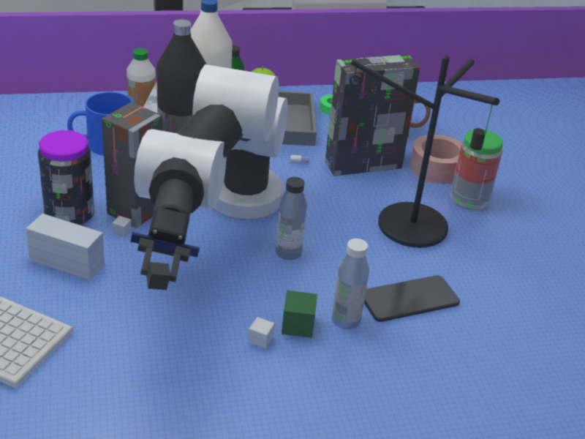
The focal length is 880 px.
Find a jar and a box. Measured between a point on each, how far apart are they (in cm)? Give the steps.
Jar: at (477, 172), depth ~ 160.8 cm
Box: at (122, 160), depth ~ 147.0 cm
Difference in the image plane ~ 62.0 cm
Depth difference = 160.8 - 147.0 = 13.8 cm
Distance = sqrt(difference in the image plane**2 + depth difference**2) = sqrt(62.0**2 + 13.8**2) = 63.5 cm
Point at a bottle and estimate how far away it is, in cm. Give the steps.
Location: (351, 286)
Opposite edges: (336, 281), (366, 286)
Size in the image = sqrt((366 - 336)**2 + (286 - 281)**2) = 30 px
Actual size ~ 4.6 cm
Depth = focal length * actual size / size in the image = 880 * 4.6 / 30 = 134.9 cm
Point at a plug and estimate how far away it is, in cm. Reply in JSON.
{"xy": [298, 159], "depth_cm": 173.7}
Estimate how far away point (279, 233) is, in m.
1.48
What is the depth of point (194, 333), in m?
1.34
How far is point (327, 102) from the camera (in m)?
1.92
